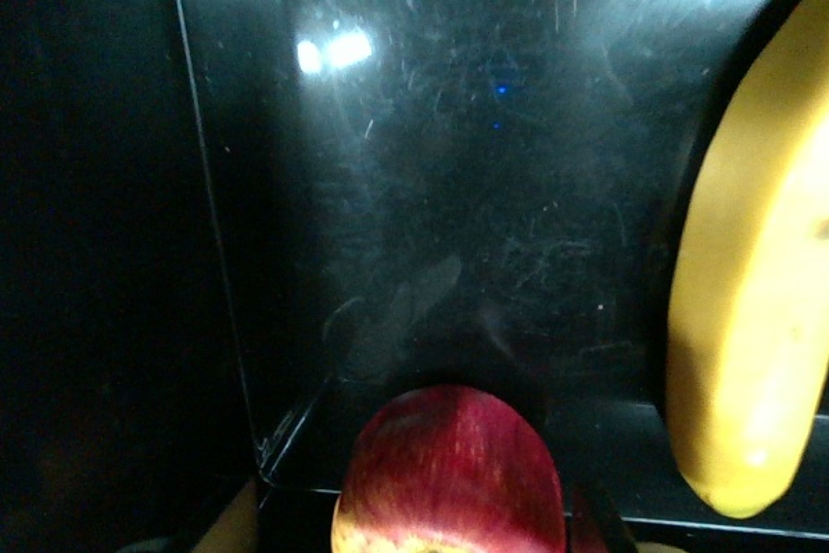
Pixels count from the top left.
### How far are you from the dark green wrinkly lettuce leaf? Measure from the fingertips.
Not in frame.

